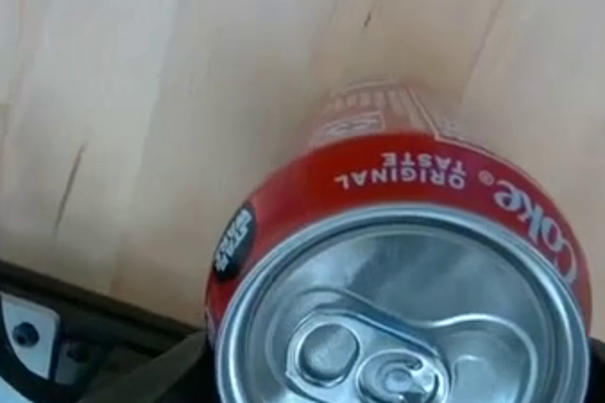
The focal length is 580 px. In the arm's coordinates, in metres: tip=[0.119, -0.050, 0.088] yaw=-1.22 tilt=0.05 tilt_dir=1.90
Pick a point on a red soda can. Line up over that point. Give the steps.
Red soda can: at (394, 382)
Spot straight below the gripper: (372, 364)
Gap right in the image: about 0.002 m
Gap up in the image: about 0.009 m (measured in the arm's xy plane; from this camera angle, the point appears below the landing spot)
Image right, in the arm's axes = (cos(yaw), sin(yaw)) = (cos(-1.22), sin(-1.22)) = (0.344, -0.939)
Image up, in the arm's axes = (-sin(yaw), cos(yaw)) = (0.939, 0.344)
Move = gap right * image right + gap up * image up = 0.002 * (0.344, -0.939) + 0.009 * (0.939, 0.344) = (0.009, 0.001) m
New position = tip + move = (0.119, -0.050) + (0.009, 0.001) = (0.128, -0.049) m
Distance to move = sqrt(0.009^2 + 0.001^2) = 0.009 m
Lined up before the move (within 0.02 m)? 0.009 < 0.02, so yes
